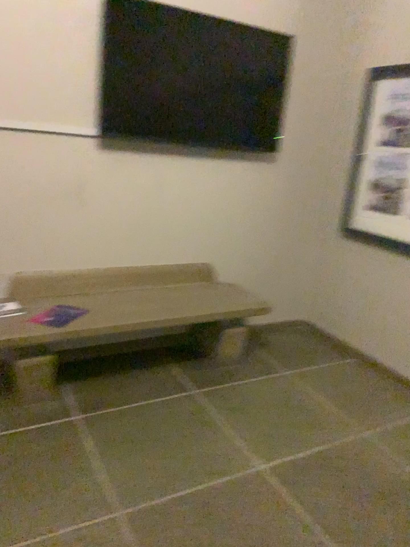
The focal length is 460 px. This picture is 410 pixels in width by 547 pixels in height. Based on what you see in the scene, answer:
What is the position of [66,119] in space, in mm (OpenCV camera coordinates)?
(-767, -821, 2535)

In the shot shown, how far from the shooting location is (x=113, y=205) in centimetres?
282

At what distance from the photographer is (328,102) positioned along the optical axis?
3.38 m

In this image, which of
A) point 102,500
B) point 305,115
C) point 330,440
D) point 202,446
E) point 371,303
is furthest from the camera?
point 305,115

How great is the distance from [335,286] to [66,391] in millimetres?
2048

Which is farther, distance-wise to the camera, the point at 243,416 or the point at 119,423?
the point at 243,416

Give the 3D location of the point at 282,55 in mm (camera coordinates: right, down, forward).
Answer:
(526, -1433, 3086)

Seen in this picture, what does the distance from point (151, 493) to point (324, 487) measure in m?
0.77

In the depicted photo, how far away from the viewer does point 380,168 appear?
302cm

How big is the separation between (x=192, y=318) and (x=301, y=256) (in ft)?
4.49

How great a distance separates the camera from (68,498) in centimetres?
184

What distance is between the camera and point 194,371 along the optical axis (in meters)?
2.92

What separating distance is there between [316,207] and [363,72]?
100 centimetres

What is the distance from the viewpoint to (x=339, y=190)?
3.35 metres

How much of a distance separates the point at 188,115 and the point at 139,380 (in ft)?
5.42

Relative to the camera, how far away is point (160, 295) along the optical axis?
2.91 meters

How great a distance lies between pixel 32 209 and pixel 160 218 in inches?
31.8

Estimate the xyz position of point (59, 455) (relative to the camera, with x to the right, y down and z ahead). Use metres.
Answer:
(-0.65, 0.85, 2.07)

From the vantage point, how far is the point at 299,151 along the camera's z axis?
3.42m

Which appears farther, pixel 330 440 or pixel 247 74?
pixel 247 74

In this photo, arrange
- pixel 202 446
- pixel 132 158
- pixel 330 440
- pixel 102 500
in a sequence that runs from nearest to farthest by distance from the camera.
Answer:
pixel 102 500
pixel 202 446
pixel 330 440
pixel 132 158

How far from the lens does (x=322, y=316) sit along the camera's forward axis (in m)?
3.59

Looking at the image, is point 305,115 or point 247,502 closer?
point 247,502
